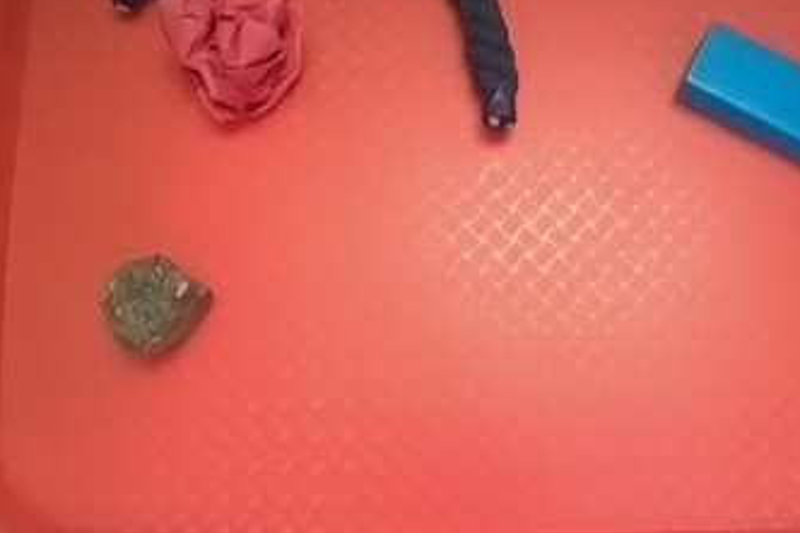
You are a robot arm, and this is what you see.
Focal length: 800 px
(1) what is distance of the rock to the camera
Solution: ~11 inches.
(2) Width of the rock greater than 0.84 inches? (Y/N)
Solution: Y.
